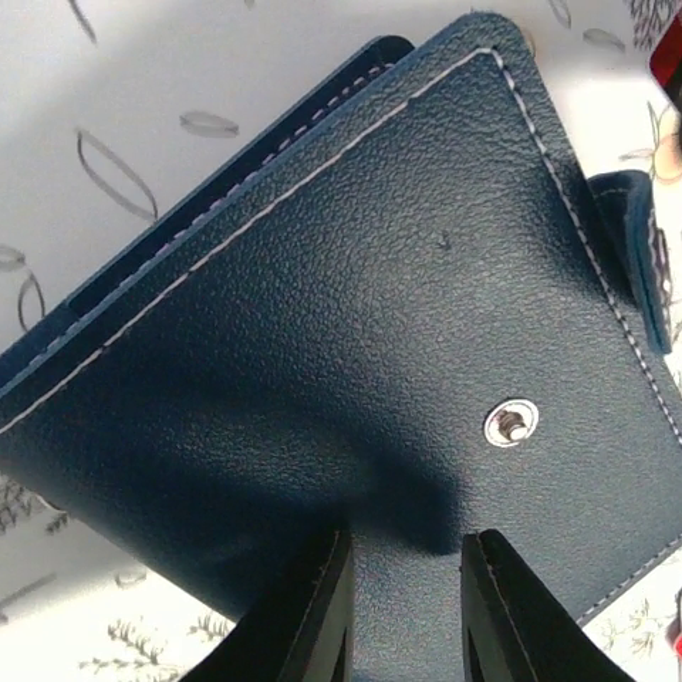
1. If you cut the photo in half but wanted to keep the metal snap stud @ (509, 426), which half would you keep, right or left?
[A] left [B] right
B
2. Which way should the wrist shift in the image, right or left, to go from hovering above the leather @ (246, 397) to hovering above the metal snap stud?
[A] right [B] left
A
